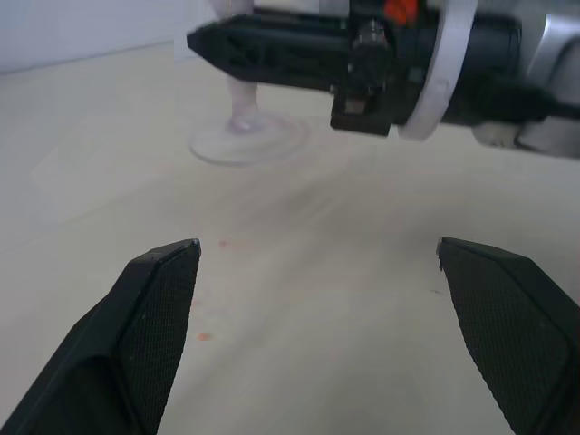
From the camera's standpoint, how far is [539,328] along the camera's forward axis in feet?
0.208

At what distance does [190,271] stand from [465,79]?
0.423 feet

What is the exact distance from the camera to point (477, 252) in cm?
8.6

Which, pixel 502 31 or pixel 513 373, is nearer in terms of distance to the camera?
pixel 513 373

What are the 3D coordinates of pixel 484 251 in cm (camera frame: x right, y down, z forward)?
(4.6, 0.8, 8.4)

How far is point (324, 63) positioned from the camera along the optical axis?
0.467 feet

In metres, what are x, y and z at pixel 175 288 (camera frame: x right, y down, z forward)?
(-0.027, 0.016, 0.083)

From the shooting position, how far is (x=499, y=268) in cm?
7.5

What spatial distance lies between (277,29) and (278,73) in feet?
0.055

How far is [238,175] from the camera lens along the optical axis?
1.081 ft

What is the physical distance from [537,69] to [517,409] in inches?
5.26

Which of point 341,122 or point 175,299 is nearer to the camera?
point 175,299

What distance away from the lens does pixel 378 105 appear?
152 mm

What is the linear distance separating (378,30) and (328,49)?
0.064 feet

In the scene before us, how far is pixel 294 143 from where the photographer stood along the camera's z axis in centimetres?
37.4

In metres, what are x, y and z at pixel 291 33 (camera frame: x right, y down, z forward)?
(0.000, -0.073, 0.139)

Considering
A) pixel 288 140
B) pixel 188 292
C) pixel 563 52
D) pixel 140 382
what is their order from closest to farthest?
pixel 140 382 → pixel 188 292 → pixel 563 52 → pixel 288 140

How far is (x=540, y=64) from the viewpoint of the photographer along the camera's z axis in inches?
5.55

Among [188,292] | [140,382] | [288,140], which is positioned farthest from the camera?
[288,140]

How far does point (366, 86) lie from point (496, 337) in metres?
0.106

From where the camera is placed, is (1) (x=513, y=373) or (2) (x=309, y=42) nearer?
(1) (x=513, y=373)

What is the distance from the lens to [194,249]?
99 millimetres

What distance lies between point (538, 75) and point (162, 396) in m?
0.173
